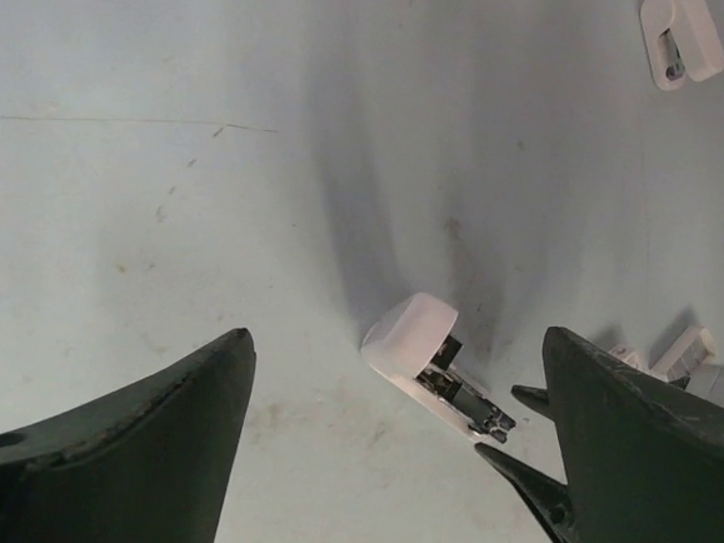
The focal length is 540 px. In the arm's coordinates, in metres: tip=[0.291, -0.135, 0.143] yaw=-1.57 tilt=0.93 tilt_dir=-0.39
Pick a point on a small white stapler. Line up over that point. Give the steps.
Small white stapler: at (684, 46)
Going straight down, the gripper lands at: (278, 297)
Gap right in the image ≈ 0.265 m
Gap up in the image ≈ 0.158 m
Image right, in the arm's axes = (cos(yaw), sin(yaw)) = (cos(-1.57), sin(-1.57)) = (0.001, -1.000)
Image up, in the arm's axes = (-sin(yaw), cos(yaw)) = (1.000, 0.001)
Move = gap right × image right + gap up × image up = 0.265 × (0.001, -1.000) + 0.158 × (1.000, 0.001) = (0.158, -0.265) m
New position = tip + move = (0.291, -0.135) + (0.158, -0.265) = (0.449, -0.400) m
Distance to move = √(0.158² + (-0.265)²) = 0.309 m
Lined up before moving (within 0.02 m)? 0.309 ≥ 0.02, so no
